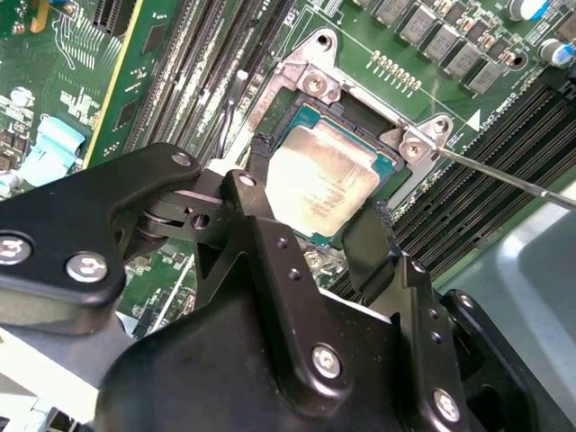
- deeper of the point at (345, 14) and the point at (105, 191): the point at (345, 14)
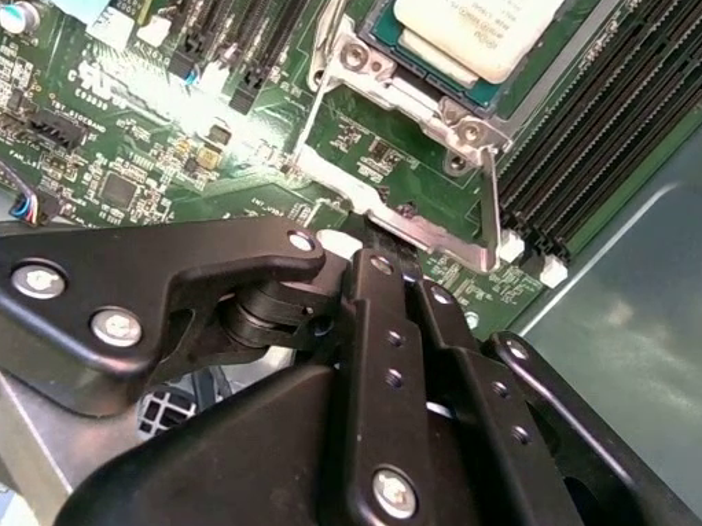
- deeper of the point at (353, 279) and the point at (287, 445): the point at (353, 279)
